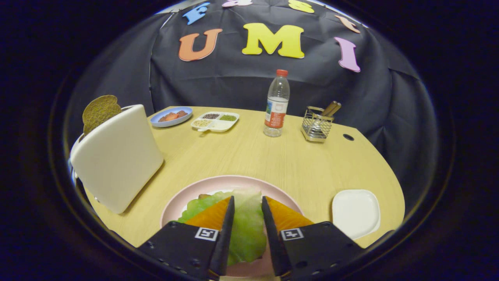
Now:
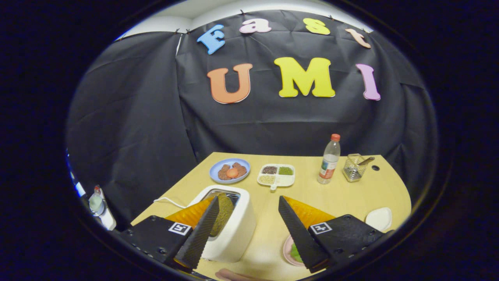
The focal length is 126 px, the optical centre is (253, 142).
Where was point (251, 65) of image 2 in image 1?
[221, 30]
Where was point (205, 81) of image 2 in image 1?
[176, 45]
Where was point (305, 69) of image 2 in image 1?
[273, 32]
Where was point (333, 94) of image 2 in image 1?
[301, 56]
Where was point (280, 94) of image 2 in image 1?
[243, 51]
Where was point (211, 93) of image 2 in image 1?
[178, 53]
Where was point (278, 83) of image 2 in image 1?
[243, 42]
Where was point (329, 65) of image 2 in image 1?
[301, 32]
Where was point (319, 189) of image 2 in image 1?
[262, 140]
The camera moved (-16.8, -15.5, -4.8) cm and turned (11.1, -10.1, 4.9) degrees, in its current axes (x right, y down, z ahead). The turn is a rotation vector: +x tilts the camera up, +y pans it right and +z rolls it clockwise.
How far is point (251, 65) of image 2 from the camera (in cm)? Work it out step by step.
In image 1: (221, 30)
Lens distortion: too large to triangulate
Depth by eye ≈ 66.3 cm
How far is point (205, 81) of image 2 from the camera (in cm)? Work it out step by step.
In image 1: (176, 45)
Lens distortion: too large to triangulate
Depth by eye ≈ 75.0 cm
